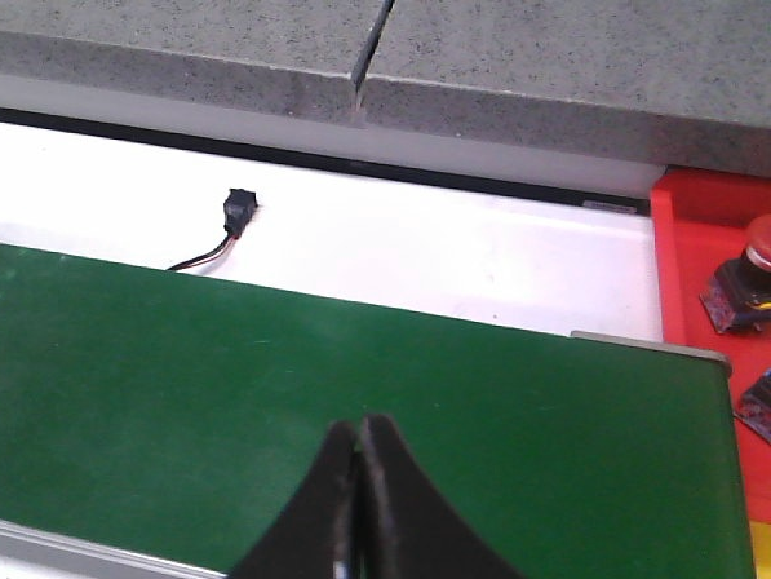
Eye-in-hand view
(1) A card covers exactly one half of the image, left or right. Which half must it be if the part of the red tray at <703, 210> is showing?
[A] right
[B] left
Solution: [B]
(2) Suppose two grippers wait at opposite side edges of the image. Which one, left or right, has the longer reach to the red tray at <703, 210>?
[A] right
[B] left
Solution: [B]
